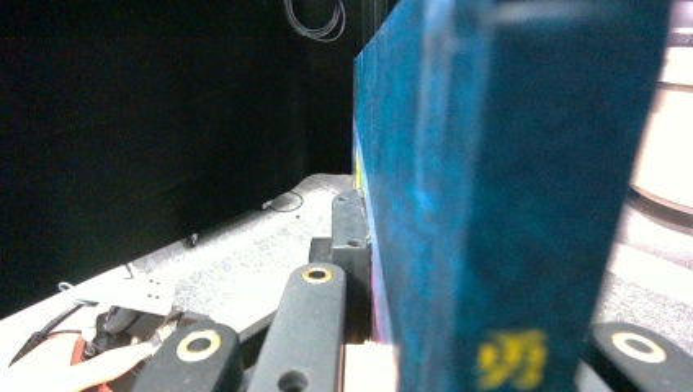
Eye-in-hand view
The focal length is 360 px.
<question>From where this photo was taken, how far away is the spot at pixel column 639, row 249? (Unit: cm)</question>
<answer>The spot at pixel column 639, row 249 sits about 138 centimeters away.</answer>
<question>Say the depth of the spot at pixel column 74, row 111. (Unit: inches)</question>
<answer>Roughly 40 inches.</answer>
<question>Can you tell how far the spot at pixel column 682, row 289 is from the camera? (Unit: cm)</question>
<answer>Approximately 120 centimeters.</answer>
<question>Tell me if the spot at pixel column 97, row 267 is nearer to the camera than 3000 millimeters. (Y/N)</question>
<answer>Y.</answer>
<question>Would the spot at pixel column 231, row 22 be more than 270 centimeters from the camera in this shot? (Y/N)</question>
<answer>N.</answer>
